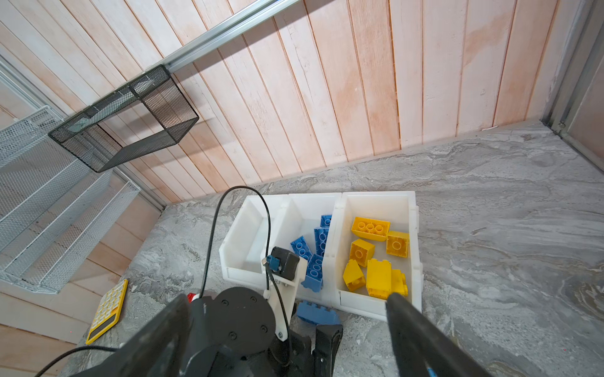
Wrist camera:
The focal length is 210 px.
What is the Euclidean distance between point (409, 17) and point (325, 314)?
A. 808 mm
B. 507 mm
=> B.
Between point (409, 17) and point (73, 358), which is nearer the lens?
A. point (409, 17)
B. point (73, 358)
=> A.
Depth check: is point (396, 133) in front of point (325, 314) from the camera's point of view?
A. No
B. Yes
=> A.
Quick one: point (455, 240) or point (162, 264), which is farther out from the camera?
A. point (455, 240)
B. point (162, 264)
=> B.
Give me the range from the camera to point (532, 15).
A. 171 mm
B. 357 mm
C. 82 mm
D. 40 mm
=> B.
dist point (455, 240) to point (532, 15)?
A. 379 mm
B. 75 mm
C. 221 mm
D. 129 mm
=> A.
